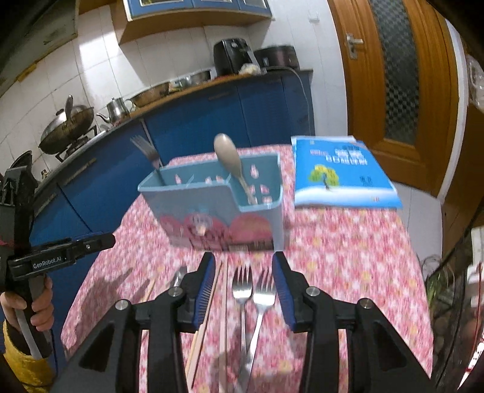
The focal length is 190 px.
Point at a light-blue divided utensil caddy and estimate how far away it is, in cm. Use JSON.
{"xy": [200, 205], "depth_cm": 20.7}
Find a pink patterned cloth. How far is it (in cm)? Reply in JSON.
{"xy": [355, 254], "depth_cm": 20.0}
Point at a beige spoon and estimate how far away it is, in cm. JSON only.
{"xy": [226, 152], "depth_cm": 22.0}
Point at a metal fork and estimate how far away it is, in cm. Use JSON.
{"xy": [242, 276], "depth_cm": 21.7}
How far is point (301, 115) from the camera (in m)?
1.166
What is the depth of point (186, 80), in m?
0.843
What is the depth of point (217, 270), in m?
0.233
